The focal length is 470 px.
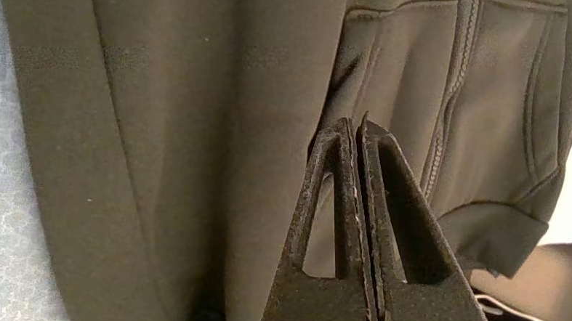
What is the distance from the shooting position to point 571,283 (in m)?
1.309

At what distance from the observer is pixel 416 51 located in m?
0.244

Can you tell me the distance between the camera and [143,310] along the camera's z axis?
209 millimetres

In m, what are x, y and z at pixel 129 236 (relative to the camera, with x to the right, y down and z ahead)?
(-0.058, 0.028, 0.178)

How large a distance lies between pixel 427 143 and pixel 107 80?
7.38 inches

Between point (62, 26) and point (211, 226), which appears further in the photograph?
point (211, 226)

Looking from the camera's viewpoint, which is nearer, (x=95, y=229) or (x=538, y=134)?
(x=95, y=229)

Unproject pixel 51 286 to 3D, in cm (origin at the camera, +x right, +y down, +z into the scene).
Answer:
(-9.2, 4.9, 19.1)

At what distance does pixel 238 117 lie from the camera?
178 millimetres

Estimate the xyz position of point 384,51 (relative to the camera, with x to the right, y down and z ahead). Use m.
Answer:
(0.047, -0.053, 0.229)

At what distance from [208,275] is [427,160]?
145 millimetres

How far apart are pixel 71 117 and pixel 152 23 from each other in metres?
0.038

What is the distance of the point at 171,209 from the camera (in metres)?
0.190

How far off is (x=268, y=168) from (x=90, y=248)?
70mm

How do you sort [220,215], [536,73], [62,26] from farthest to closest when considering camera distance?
[536,73] > [220,215] > [62,26]

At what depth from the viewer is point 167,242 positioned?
0.199 metres

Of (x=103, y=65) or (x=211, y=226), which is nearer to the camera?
(x=103, y=65)

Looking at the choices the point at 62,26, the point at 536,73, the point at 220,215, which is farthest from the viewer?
the point at 536,73

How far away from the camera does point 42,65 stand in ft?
0.457

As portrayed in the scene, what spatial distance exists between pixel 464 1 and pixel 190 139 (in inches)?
6.62

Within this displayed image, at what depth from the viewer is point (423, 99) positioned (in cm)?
25.9

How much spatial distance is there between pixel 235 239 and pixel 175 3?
92mm

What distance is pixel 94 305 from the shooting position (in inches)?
7.54
